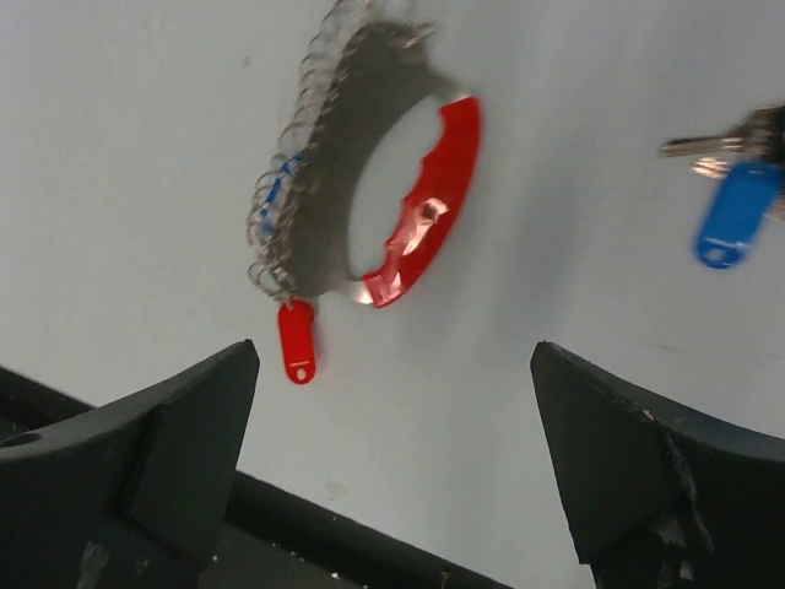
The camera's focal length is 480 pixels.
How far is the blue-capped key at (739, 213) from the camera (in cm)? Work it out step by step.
Actual size ≈ 2.1 cm
Edge pixels: (714, 199), (759, 224)
Size in the image = √((759 - 714)² + (224 - 199)²) = 51 px
Depth = focal length · actual size / size in the image = 480 · 2.1 / 51 = 19.8 cm
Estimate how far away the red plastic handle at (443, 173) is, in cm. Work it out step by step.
Actual size ≈ 11.6 cm
Edge pixels: (383, 306), (478, 99)
Size in the image = √((478 - 383)² + (306 - 99)²) = 228 px
Depth = focal length · actual size / size in the image = 480 · 11.6 / 228 = 24.4 cm
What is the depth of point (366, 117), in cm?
25.1
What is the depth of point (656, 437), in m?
0.079
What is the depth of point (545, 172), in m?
0.234
